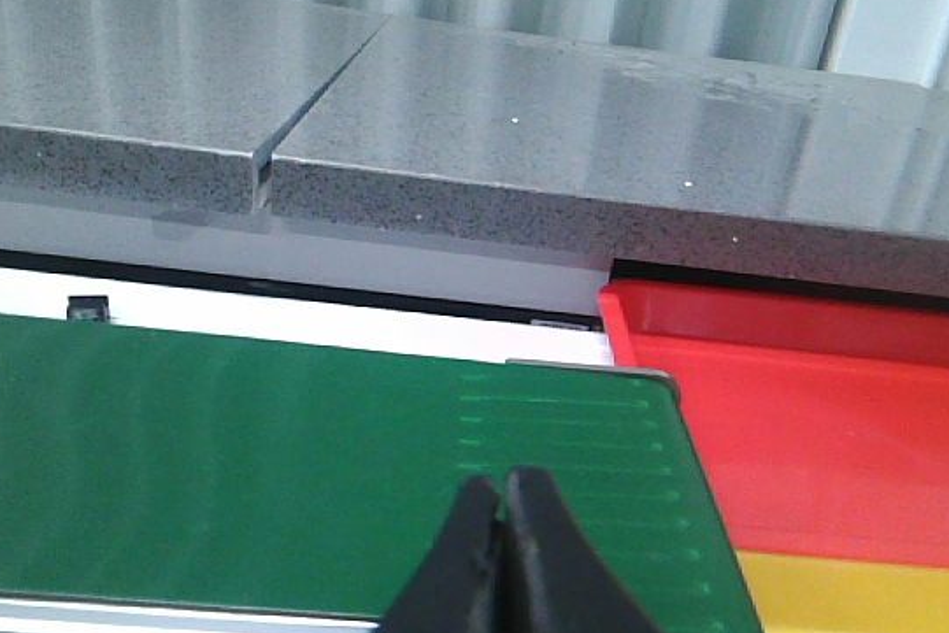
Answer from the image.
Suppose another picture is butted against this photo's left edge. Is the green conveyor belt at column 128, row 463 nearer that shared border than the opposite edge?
yes
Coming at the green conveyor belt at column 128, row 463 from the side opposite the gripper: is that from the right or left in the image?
left
